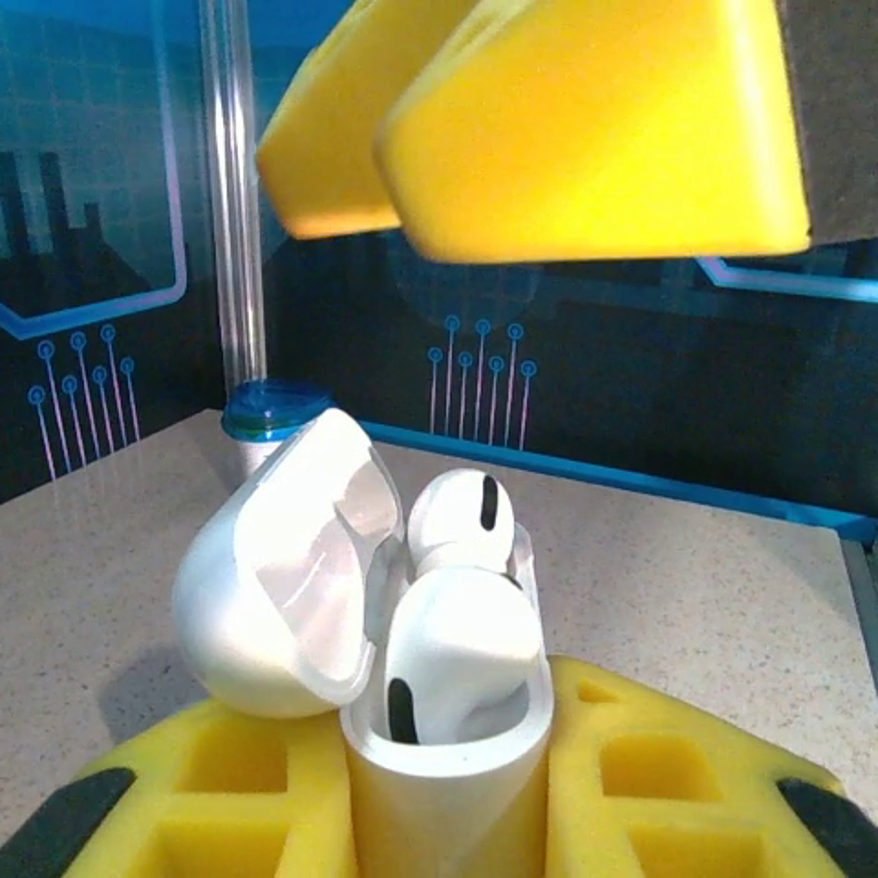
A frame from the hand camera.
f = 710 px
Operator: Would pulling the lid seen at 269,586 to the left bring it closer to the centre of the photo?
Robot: no
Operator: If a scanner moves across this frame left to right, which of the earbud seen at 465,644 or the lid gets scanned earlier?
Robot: the lid
